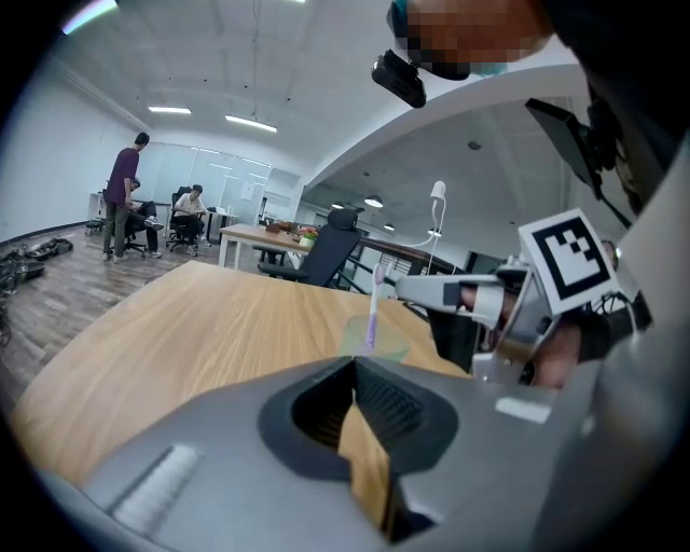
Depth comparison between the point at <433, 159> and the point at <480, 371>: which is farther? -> The point at <433, 159>.
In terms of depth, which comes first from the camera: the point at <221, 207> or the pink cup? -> Not in frame.
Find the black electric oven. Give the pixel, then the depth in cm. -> No black electric oven in this image.
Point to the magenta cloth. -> Can't see any magenta cloth.
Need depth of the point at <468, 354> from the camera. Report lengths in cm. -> 13 cm.
